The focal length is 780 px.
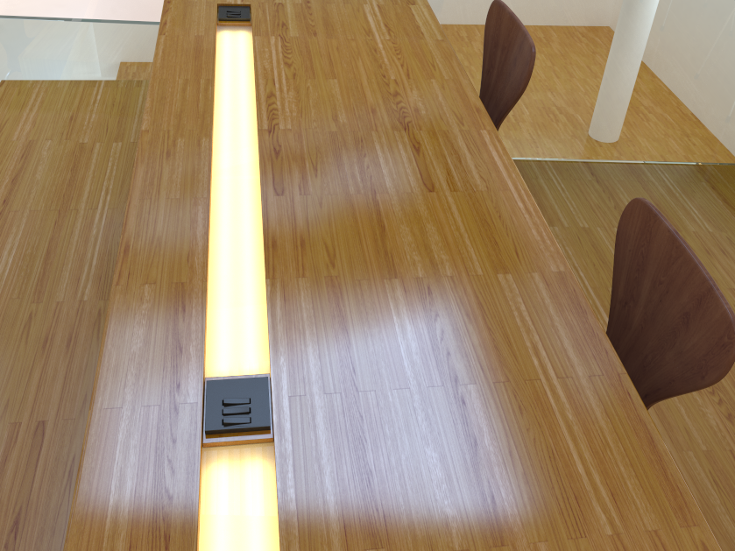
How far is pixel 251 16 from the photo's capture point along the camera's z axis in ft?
6.94

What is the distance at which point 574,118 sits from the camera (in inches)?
106

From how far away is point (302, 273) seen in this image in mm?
1276

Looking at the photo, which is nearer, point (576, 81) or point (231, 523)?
point (231, 523)

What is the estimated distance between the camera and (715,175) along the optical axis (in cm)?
280

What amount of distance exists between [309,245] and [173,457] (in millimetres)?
473

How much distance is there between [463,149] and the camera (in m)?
1.62

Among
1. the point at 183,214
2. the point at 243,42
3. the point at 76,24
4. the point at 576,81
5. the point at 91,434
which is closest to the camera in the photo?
the point at 91,434

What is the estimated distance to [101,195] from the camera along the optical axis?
1958 mm

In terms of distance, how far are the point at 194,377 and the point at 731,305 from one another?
1.73 m

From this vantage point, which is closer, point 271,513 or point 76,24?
point 271,513

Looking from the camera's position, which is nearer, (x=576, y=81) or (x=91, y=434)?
(x=91, y=434)

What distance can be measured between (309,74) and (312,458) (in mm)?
1126

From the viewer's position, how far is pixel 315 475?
0.97 meters

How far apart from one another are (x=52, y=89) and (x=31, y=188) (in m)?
0.55

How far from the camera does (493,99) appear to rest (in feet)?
6.85

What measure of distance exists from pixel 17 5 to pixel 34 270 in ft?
33.1

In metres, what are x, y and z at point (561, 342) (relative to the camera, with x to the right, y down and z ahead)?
(0.30, 0.10, 1.18)

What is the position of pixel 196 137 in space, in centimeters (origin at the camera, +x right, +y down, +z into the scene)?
(-35, -28, 159)

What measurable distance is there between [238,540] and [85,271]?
0.99 metres

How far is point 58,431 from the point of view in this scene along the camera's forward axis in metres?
1.39

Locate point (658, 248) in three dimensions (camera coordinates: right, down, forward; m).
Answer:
(0.50, -0.05, 1.31)

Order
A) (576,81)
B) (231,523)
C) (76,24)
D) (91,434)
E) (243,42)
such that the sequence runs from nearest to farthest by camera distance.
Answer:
(231,523) < (91,434) < (243,42) < (76,24) < (576,81)
